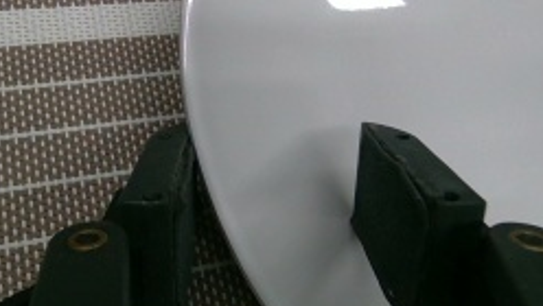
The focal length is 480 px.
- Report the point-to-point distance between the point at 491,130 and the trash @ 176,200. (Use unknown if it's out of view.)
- unknown
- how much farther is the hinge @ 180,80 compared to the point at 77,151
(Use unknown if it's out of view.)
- unknown
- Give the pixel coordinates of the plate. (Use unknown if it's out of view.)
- 452,20
